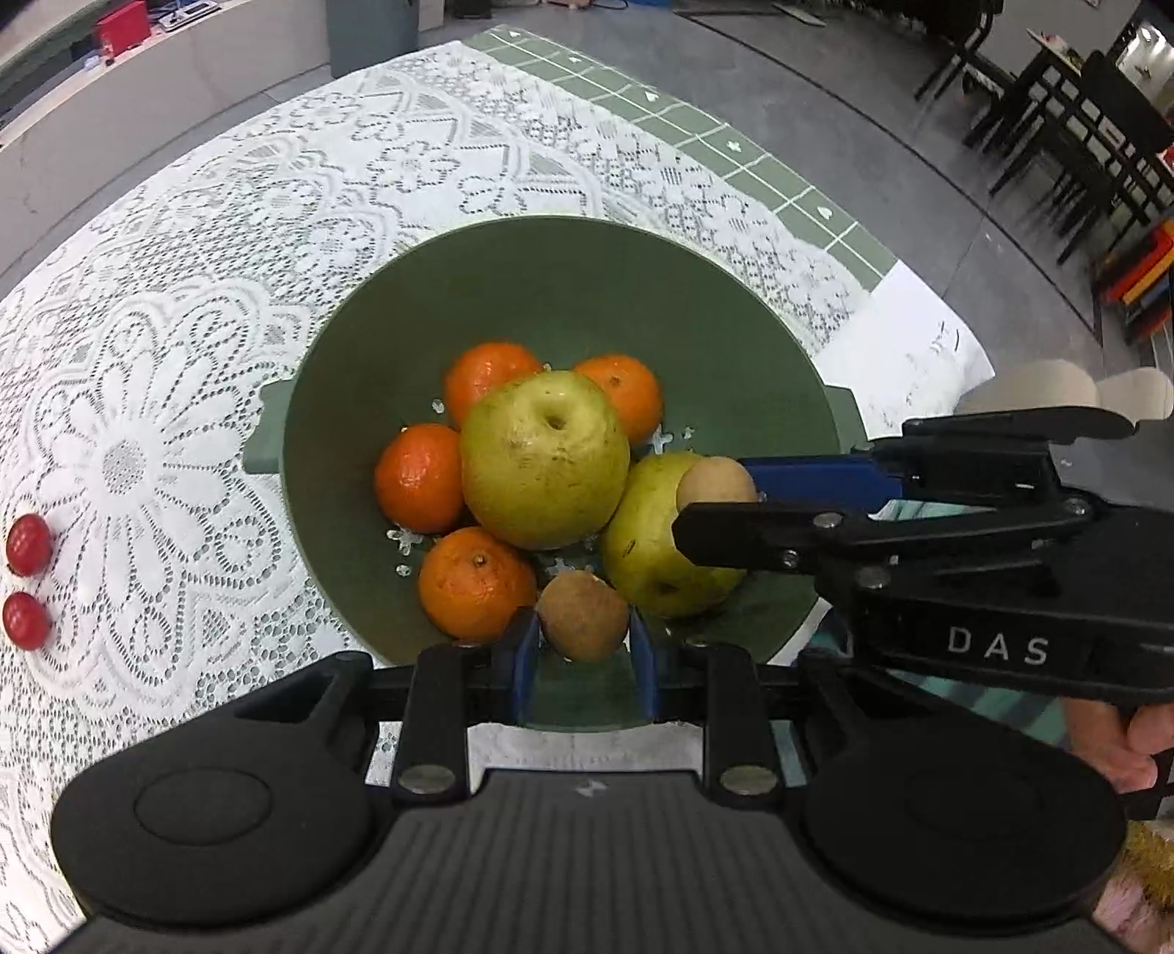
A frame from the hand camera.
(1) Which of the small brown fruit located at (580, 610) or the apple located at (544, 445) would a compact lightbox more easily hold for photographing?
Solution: the small brown fruit
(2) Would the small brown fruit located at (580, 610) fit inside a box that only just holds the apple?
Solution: yes
